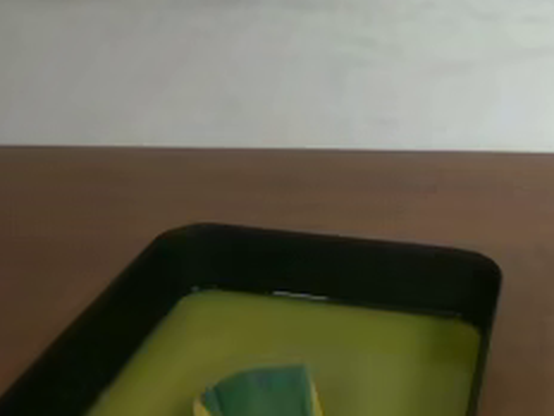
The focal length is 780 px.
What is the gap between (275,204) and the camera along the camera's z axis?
1.781 ft

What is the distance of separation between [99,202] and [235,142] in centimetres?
12.3

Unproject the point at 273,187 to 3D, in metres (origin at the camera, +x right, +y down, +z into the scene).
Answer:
(0.000, -0.014, 0.566)

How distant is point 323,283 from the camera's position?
431 mm

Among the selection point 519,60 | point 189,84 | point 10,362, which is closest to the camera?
point 10,362

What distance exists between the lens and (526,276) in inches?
17.24

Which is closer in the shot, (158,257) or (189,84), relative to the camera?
(158,257)

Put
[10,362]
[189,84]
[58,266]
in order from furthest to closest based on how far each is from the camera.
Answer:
1. [189,84]
2. [58,266]
3. [10,362]

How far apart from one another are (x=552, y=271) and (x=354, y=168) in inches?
7.51

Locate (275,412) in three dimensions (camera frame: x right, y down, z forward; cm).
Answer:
(0.0, 8.3, 31.6)

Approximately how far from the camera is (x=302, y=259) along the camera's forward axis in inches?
17.03

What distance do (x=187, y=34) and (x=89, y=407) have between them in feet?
1.045

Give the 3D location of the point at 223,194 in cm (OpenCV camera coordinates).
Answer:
(-3.5, -0.9, 56.4)

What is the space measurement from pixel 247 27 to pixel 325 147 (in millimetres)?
108

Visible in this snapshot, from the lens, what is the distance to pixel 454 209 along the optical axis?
1.697 ft

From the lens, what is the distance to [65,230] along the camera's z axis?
0.534 m

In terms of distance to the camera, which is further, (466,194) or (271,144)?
(271,144)

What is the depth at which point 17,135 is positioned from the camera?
2.202 ft

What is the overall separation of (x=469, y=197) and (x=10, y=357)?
0.303 metres

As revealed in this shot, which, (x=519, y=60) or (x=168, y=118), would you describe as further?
(x=168, y=118)

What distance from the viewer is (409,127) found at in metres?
0.602

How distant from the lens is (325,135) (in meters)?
0.618

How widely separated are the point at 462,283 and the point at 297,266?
3.66 inches
